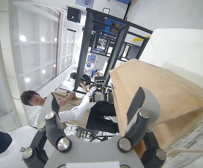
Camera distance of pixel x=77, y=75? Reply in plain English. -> Depth: 0.850 m.
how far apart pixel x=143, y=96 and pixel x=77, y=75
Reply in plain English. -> I'd say 0.828 m.
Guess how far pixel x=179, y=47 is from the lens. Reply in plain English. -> That's 0.321 m.
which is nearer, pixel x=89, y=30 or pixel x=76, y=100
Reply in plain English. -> It looks like pixel x=89, y=30 is nearer.
